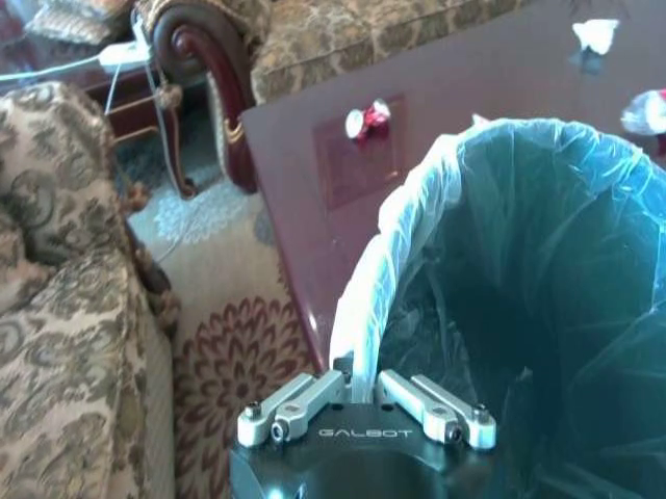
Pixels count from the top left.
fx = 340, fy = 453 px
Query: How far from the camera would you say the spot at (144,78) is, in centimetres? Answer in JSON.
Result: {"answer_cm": 126.8}
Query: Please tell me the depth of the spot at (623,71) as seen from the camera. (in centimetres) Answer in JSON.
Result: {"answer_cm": 87.6}
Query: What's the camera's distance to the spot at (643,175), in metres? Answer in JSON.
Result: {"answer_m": 0.204}
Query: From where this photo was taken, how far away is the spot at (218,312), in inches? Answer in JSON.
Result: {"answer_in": 48.4}
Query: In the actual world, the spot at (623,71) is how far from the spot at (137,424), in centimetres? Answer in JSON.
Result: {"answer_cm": 130.1}
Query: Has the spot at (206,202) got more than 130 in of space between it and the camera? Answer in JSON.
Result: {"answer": false}
